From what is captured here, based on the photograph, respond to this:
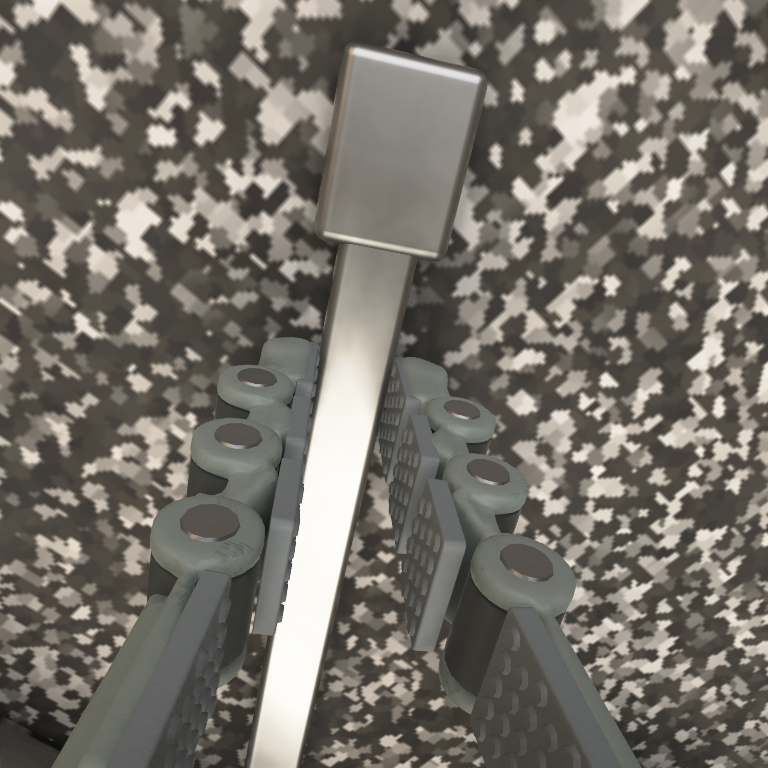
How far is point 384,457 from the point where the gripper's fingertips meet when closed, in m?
0.013

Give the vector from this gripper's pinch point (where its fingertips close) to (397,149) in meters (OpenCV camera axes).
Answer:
(0.010, -0.058, -0.011)

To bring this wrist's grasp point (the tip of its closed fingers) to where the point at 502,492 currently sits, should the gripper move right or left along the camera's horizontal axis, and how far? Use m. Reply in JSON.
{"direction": "right", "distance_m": 0.027}

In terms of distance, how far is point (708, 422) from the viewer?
0.178 meters

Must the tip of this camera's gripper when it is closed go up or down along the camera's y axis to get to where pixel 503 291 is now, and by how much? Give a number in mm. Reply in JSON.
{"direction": "up", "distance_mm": 31}

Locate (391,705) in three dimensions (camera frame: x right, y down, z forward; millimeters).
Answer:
(2, 102, 214)

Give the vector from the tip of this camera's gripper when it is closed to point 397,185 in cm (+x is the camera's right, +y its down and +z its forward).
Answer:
(1.0, -5.1, -0.8)

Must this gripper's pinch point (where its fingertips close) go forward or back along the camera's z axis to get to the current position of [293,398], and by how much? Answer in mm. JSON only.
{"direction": "back", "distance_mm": 18}

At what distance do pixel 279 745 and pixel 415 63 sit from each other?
7.73 inches

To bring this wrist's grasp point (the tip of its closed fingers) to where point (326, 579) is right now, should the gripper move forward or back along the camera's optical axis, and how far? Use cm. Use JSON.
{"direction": "forward", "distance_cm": 3.5}

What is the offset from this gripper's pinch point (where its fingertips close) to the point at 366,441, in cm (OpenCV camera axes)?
(0.3, 0.5, 1.8)

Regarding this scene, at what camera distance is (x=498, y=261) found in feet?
0.513

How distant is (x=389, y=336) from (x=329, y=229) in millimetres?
28

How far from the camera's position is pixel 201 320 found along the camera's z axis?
158 mm

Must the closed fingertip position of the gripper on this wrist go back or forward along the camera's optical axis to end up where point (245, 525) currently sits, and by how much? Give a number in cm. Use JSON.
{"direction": "back", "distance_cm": 5.8}

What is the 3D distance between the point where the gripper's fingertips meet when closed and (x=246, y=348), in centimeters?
3.3

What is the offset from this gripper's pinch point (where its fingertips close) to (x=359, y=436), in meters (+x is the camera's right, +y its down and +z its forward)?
(0.001, 0.004, 0.017)

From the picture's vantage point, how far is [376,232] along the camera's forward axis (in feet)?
0.476

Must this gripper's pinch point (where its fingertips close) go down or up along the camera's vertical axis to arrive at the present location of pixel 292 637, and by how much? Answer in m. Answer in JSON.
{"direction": "down", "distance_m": 0.063}
